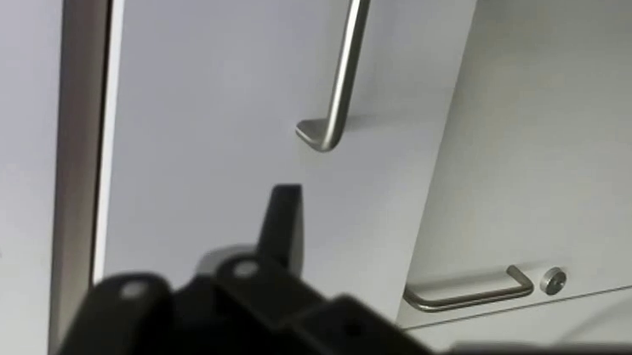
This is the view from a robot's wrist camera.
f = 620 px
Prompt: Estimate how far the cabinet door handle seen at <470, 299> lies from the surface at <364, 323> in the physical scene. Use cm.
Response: 35.3 centimetres

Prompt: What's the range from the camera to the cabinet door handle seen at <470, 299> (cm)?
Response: 42.7 centimetres

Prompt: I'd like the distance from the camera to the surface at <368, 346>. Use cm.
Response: 8.9 centimetres

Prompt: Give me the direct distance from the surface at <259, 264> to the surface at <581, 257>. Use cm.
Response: 45.9 centimetres

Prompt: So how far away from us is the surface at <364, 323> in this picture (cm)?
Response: 9.4 centimetres

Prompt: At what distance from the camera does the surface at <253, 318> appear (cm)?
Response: 10.5 centimetres

